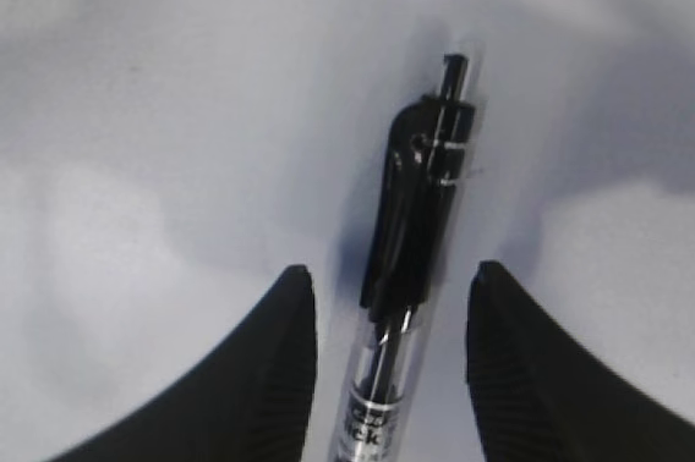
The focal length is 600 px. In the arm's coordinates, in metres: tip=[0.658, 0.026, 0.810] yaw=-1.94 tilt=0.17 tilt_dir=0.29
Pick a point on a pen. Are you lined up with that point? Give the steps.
Pen: at (431, 130)
Going straight down, the gripper lands at: (389, 275)
Gap right in the image: about 0.007 m
Gap up in the image: about 0.031 m
Image right, in the arm's axes = (cos(yaw), sin(yaw)) = (cos(-1.94), sin(-1.94)) = (-0.361, -0.933)
Image up, in the arm's axes = (-sin(yaw), cos(yaw)) = (0.933, -0.361)
Move = gap right * image right + gap up * image up = 0.007 * (-0.361, -0.933) + 0.031 * (0.933, -0.361) = (0.026, -0.018) m
Goal = tip + move = (0.658, 0.026) + (0.026, -0.018) = (0.684, 0.008) m
Length of the move = sqrt(0.026^2 + (-0.018)^2) = 0.032 m
Lined up (within 0.02 m)? 0.032 >= 0.02, so no
